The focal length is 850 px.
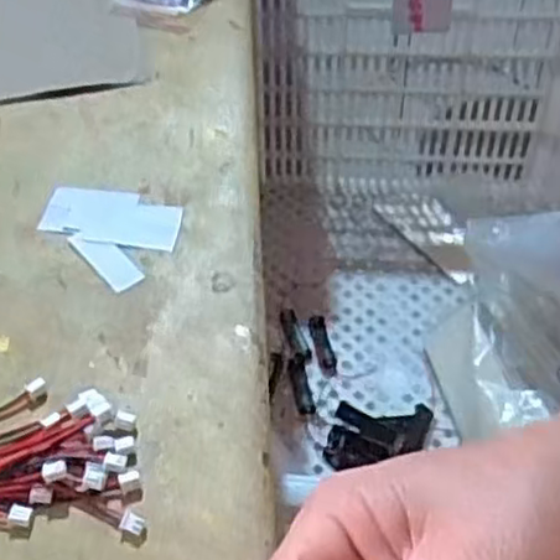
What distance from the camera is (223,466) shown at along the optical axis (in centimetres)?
33.8

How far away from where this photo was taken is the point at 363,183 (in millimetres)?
1056

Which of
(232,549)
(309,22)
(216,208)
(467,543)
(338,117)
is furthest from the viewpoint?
(338,117)

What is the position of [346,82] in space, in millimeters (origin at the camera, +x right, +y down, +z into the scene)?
(74, -224, 956)

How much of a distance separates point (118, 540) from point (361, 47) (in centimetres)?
71.1

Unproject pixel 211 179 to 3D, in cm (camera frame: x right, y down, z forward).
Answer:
(-3.7, -5.4, 45.0)

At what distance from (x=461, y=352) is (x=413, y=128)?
301mm

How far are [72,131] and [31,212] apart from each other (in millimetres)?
67

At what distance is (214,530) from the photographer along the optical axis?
0.320m

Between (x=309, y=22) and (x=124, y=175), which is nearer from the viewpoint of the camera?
(x=124, y=175)

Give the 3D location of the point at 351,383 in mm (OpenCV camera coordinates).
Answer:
(70, 102, 860)

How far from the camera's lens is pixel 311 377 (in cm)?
86.5

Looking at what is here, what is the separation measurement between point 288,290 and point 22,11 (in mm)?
460

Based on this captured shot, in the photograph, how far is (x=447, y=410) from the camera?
83.1 centimetres

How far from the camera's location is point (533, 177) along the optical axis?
1.018 meters

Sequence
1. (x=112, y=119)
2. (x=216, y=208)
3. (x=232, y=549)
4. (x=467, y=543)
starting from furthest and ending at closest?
(x=112, y=119) > (x=216, y=208) > (x=232, y=549) > (x=467, y=543)

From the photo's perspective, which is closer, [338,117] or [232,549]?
[232,549]

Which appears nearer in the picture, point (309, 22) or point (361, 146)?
point (309, 22)

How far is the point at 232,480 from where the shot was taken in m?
0.334

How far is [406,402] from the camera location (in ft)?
2.761

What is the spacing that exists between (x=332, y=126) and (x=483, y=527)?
81.0 cm

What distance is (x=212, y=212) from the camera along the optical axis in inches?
17.03

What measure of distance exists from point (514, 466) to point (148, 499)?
0.148 metres
